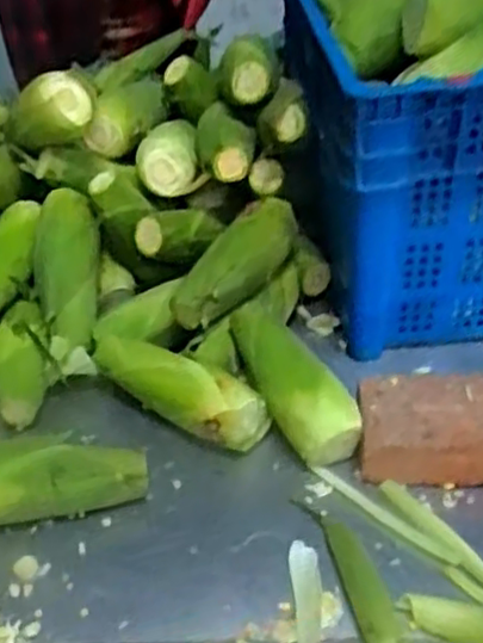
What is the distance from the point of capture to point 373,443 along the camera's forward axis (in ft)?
2.46

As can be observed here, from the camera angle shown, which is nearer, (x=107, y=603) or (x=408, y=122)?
(x=107, y=603)

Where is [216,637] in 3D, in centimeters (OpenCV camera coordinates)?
(-1.9, 25.9, 61.0)

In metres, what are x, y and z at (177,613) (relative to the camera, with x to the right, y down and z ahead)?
(-0.054, 0.249, 0.635)

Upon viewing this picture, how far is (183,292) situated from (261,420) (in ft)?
0.58

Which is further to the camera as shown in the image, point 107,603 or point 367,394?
point 367,394

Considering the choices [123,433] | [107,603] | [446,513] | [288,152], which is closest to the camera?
[107,603]

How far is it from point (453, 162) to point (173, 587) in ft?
1.52

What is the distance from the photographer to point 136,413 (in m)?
0.80

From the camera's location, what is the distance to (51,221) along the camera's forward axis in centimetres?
93.8

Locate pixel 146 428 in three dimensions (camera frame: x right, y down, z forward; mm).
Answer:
(-98, 110, 794)

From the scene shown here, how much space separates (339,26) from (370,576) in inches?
21.02

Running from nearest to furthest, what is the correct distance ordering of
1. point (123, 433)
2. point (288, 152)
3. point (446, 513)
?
1. point (446, 513)
2. point (123, 433)
3. point (288, 152)

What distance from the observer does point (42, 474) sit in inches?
26.39

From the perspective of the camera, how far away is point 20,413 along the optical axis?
83.4cm

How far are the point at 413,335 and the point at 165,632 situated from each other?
45.4cm

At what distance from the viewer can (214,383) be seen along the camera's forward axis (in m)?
0.78

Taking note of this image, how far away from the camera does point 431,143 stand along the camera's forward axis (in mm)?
760

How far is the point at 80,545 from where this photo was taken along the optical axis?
700 mm

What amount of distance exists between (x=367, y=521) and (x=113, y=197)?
46.4cm

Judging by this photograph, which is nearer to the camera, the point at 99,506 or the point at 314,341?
the point at 99,506

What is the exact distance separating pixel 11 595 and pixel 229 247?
441 mm

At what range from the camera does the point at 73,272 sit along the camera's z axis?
94.5 centimetres
